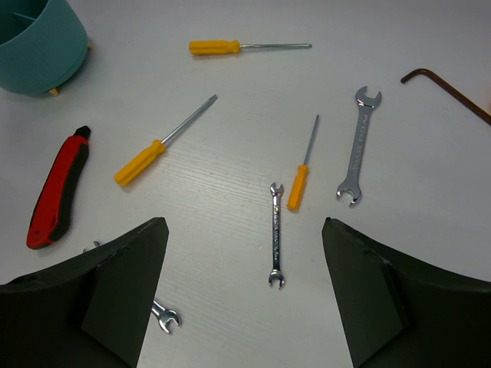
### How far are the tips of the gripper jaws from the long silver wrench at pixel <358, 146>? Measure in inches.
9.0 inches away.

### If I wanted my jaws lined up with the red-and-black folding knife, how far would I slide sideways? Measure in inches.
Something like 8.4 inches left.

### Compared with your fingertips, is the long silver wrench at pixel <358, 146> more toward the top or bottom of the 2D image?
The long silver wrench at pixel <358, 146> is nearer the top of the 2D image than the fingertips.

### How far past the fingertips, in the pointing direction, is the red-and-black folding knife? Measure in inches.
About 5.2 inches along the axis.

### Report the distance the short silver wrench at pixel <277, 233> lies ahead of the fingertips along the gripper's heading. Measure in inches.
Roughly 3.2 inches.

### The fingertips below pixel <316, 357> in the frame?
No.

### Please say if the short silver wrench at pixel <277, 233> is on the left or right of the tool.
The answer is right.

